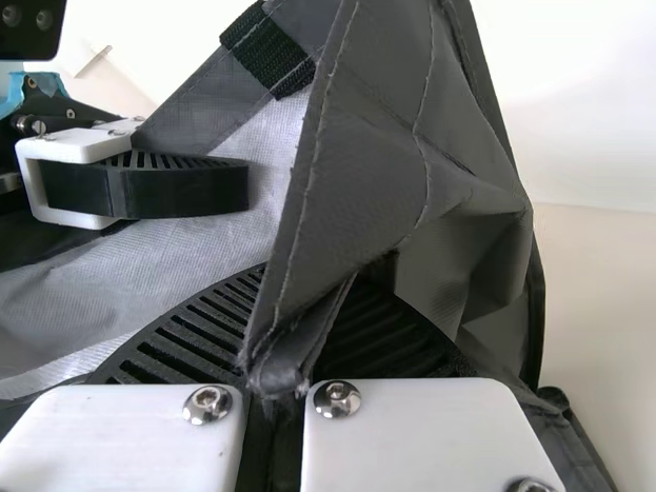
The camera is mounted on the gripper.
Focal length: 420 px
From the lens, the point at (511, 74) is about 34.4 cm away.
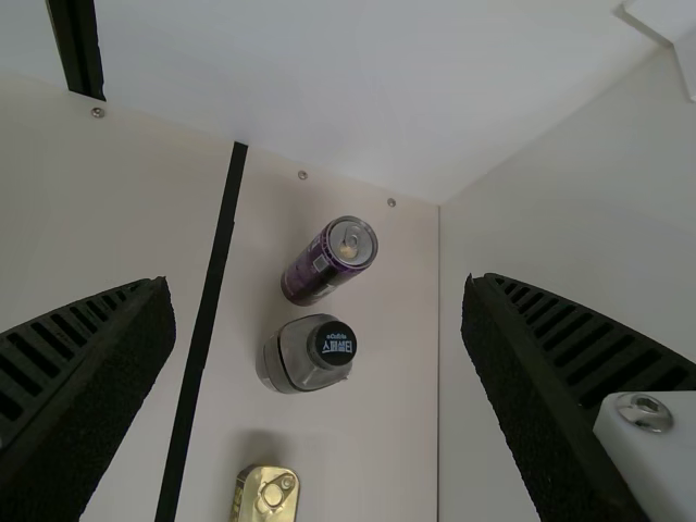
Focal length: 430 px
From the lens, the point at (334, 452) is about 48.5 cm away.
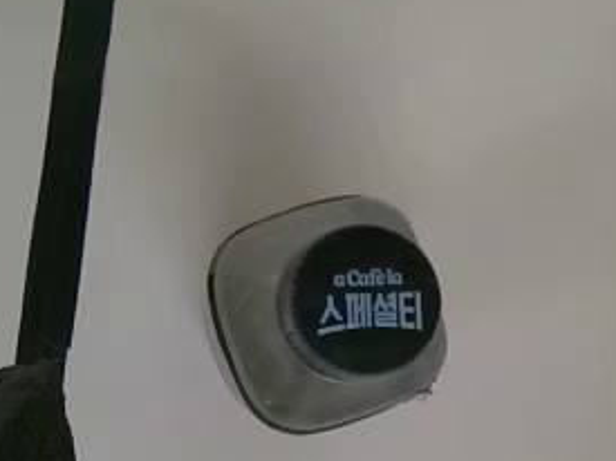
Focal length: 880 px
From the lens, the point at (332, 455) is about 37.2 cm away.
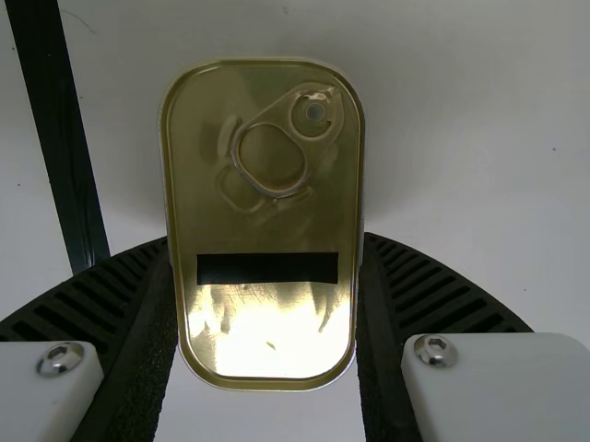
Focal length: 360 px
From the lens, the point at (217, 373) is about 10.6 cm away.
